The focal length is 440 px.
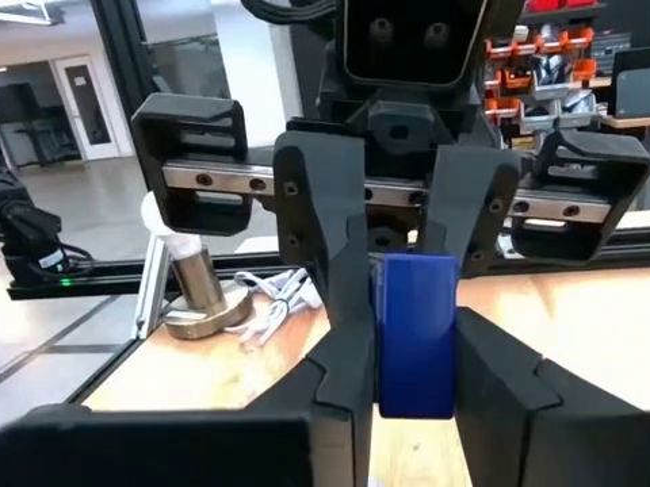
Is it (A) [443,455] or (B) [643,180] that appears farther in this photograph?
(A) [443,455]

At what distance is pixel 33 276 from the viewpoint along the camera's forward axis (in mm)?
634

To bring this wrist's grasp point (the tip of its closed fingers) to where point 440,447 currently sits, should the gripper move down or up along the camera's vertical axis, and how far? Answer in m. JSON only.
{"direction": "down", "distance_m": 0.117}

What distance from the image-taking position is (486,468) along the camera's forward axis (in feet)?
0.236

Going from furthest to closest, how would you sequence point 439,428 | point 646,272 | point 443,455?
point 646,272 → point 439,428 → point 443,455

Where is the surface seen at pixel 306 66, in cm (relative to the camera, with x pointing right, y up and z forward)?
(-17.4, 177.5, 441.9)

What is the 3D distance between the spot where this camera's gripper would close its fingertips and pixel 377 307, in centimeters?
1.7

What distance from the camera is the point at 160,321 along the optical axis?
51.5 cm

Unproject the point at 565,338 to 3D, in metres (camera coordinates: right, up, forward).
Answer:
(0.211, -0.084, 0.363)

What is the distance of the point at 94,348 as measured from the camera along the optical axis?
2.275m

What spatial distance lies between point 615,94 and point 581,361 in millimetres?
1899

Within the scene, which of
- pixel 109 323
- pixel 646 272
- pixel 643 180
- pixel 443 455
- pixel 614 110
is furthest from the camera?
pixel 109 323

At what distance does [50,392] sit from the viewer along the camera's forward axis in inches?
77.78

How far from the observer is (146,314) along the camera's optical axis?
19.83 inches

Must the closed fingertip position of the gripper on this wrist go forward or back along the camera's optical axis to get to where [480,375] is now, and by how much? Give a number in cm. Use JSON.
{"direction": "back", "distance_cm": 3.5}

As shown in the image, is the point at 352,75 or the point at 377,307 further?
the point at 352,75

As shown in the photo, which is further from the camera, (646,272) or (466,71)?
(646,272)

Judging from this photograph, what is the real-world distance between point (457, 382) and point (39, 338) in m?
2.865

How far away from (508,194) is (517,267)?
0.382m

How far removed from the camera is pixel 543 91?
5.943ft

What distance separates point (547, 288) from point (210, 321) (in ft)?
1.178

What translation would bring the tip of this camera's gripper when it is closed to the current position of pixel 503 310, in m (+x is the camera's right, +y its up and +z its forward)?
(0.159, -0.048, 0.316)

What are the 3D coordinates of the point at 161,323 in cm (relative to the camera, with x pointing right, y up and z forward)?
(-18.5, -9.2, 51.8)

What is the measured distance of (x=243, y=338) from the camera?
451 mm

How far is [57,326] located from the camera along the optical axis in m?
2.565

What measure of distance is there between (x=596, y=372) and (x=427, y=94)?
0.923 feet

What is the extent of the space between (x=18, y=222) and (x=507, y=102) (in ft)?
6.266
